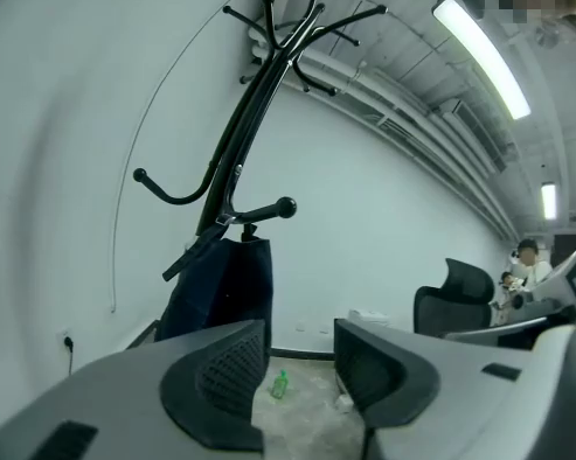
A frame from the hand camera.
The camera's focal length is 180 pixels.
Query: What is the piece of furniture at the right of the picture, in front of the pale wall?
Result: A black office chair
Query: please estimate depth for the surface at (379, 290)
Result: Around 5.5 feet.
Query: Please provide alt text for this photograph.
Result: A wide-angle view from a gripper shows a black coat stand, a pale wall and a green bottle on the floor of an office.
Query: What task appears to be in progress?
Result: Possibly picking up a bottle from the floor
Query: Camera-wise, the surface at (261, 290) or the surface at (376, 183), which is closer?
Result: The surface at (261, 290).
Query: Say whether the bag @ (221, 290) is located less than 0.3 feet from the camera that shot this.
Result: No.
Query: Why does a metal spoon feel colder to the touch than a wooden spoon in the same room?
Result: Metal conducts heat away from the hand more quickly than wood does.
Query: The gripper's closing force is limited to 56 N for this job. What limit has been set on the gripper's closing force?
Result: 56 N
